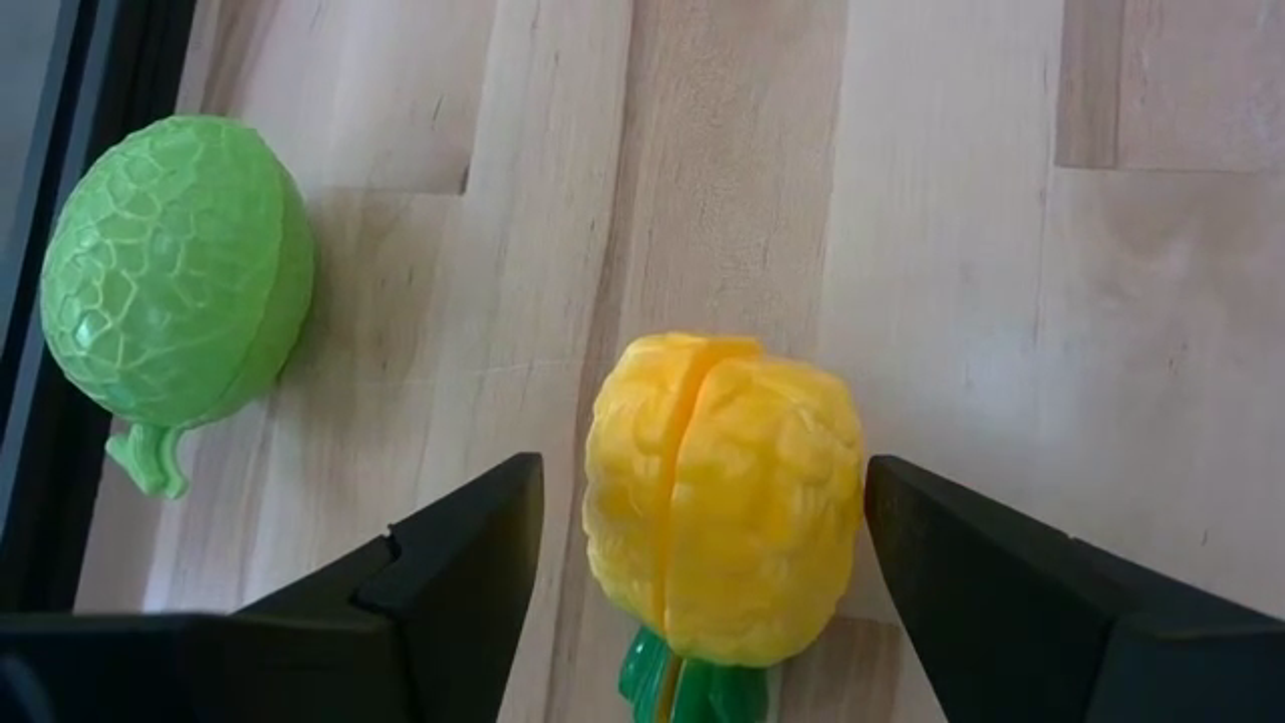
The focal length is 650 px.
Can you tell me whether the yellow toy fruit near 723,499 or the green toy melon near 177,272 is closer to the camera? yellow toy fruit
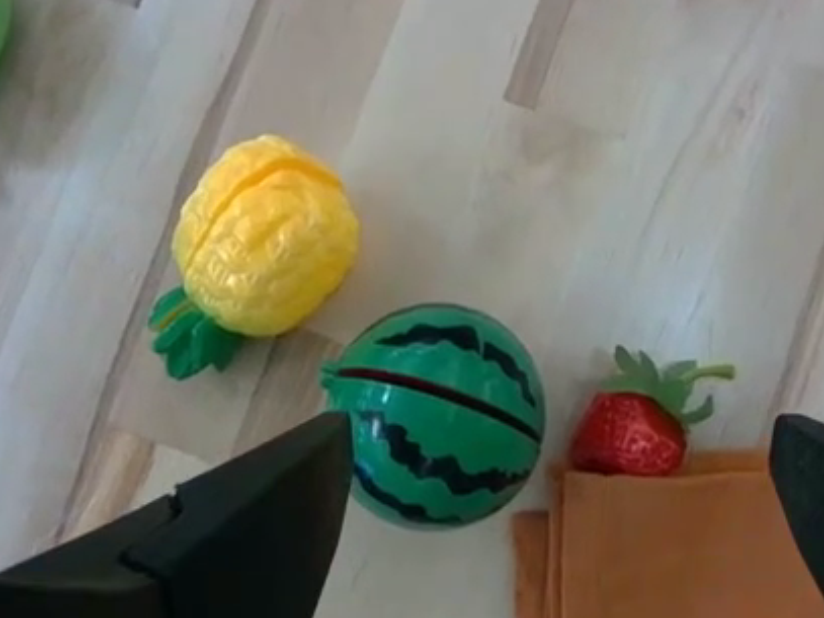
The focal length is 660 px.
Can you tell me whether the small strawberry near 632,426 or the toy watermelon near 440,412 is closer to the camera? toy watermelon
